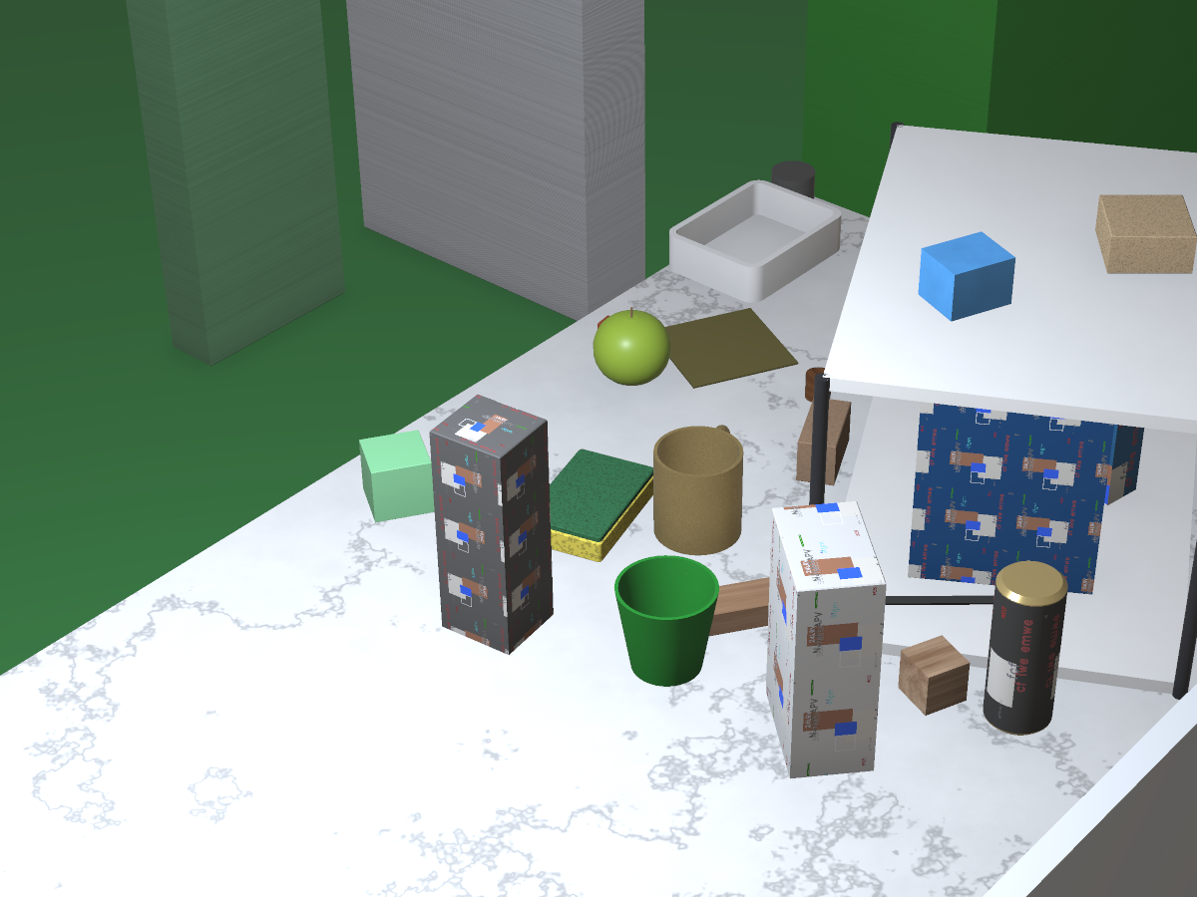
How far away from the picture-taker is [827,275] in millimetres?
2419

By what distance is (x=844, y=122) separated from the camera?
332.3cm

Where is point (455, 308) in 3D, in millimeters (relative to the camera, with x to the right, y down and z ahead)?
(-212, -208, 3576)

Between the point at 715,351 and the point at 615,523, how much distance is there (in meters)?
0.317

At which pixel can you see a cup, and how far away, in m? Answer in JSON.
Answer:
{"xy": [666, 617], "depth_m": 1.934}

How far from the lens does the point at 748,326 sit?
2337 mm

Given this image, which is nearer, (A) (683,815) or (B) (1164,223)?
(A) (683,815)

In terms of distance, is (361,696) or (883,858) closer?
(883,858)

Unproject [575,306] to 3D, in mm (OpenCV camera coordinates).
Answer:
(-34, -208, 3524)

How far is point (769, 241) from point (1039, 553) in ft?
2.045

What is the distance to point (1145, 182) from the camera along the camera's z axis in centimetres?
203.6

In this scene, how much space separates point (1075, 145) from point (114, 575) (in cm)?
146.9

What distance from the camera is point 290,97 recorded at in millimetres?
3372

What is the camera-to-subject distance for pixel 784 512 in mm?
1785

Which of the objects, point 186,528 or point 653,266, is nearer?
point 186,528

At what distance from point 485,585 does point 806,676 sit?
0.957ft

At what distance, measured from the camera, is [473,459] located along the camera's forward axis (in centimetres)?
184.2

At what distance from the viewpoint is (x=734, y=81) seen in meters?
4.189
